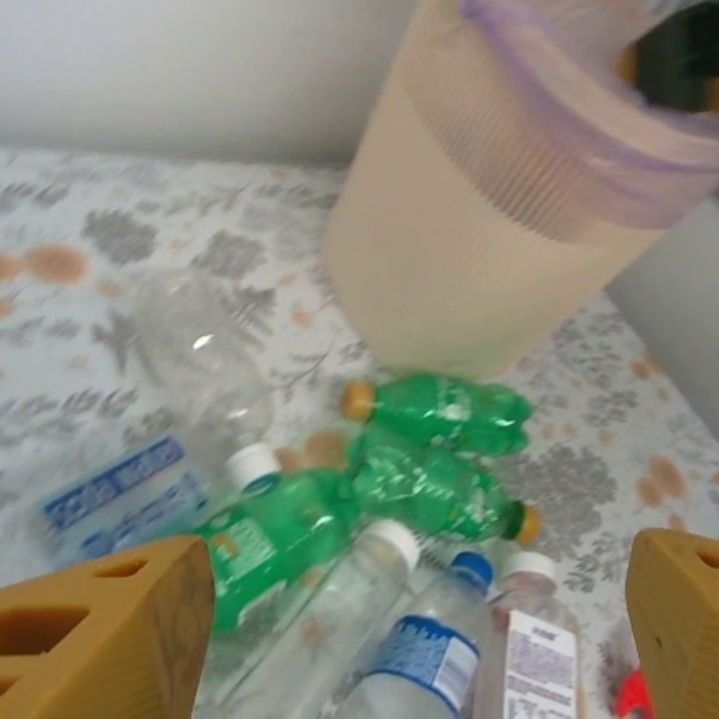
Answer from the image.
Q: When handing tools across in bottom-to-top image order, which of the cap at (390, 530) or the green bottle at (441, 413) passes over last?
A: The green bottle
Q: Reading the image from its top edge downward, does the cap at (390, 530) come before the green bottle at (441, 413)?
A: No
